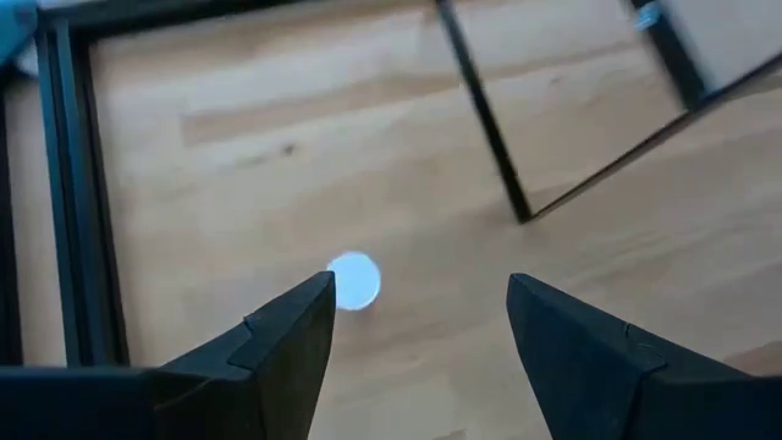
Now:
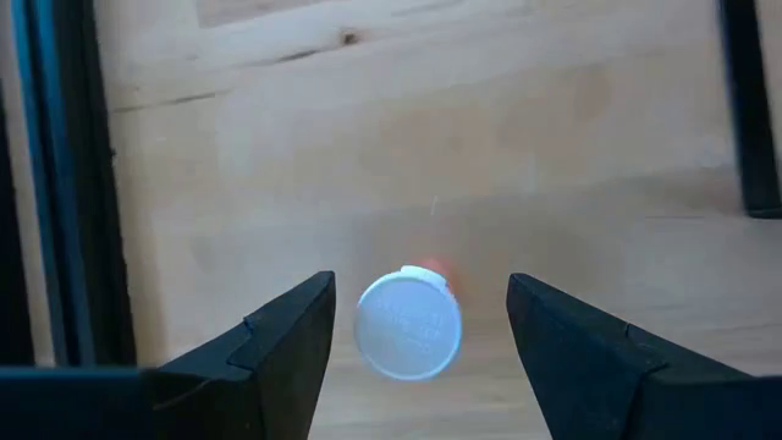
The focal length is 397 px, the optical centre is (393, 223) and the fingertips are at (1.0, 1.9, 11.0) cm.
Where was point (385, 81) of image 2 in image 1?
[314, 172]
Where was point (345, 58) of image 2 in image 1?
[286, 161]
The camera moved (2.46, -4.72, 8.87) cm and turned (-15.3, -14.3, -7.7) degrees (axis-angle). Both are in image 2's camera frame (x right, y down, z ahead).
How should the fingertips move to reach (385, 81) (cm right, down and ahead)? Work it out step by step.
Same point in image 1: (314, 172)
Lens distortion: small
Corrected for the turn = (314, 172) rotated by (15.3, 14.3, 7.7) degrees = (428, 55)
Disparity in x = 428 − 385 = 43 px
Pixels from centre = 428 − 393 = 35 px
Depth = (focal length × move right − pixels from centre × move ahead) / disparity = (397 × 2.46 − 35 × 8.87) / 43 = (976.62 − 310.45) / 43 = 666.17 / 43 = 15.5 cm
Right of the camera = (x − centre x) × depth / focal length = (385 − 393) × 15.5 / 397 = -0.3 cm
Down from the camera = (y − centre y) × depth / focal length = (81 − 223) × 15.5 / 397 = -5.5 cm
From the fingertips = (right, down, depth) − fingertips = (-0.3, -5.5, 15.5) − (1.0, 1.9, 11.0) = (-1.3, -7.4, 4.5) cm
Between the fingers? no
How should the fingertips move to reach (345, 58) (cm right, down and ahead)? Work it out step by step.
Same point in image 1: (286, 161)
Lens distortion: small
Corrected for the turn = (286, 161) rotated by (15.3, 14.3, 7.7) degrees = (400, 41)
Disparity in x = 400 − 345 = 55 px
Pixels from centre = 400 − 393 = 7 px
Depth = (focal length × move right − pixels from centre × move ahead) / disparity = (397 × 2.46 − 7 × 8.87) / 55 = (976.62 − 62.09) / 55 = 914.53 / 55 = 16.6 cm
Right of the camera = (x − centre x) × depth / focal length = (345 − 393) × 16.6 / 397 = -2.0 cm
Down from the camera = (y − centre y) × depth / focal length = (58 − 223) × 16.6 / 397 = -6.9 cm
From the fingertips = (right, down, depth) − fingertips = (-2.0, -6.9, 16.6) − (1.0, 1.9, 11.0) = (-3.0, -8.8, 5.6) cm
Between the fingers? no
